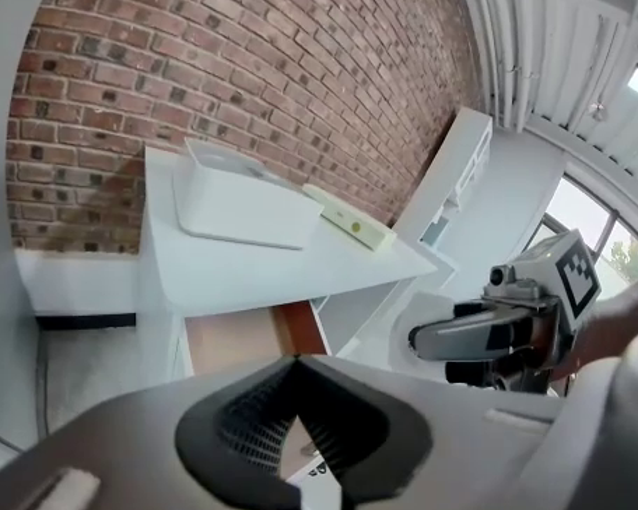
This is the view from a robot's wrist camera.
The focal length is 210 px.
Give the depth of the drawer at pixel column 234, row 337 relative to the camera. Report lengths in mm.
403mm.
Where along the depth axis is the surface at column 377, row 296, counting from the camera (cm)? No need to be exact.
92cm.
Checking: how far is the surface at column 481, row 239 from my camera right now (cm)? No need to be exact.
241cm.
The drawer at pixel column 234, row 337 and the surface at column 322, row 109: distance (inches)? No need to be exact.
34in.
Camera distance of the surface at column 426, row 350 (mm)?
139mm.
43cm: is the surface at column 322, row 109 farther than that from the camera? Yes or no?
Yes.
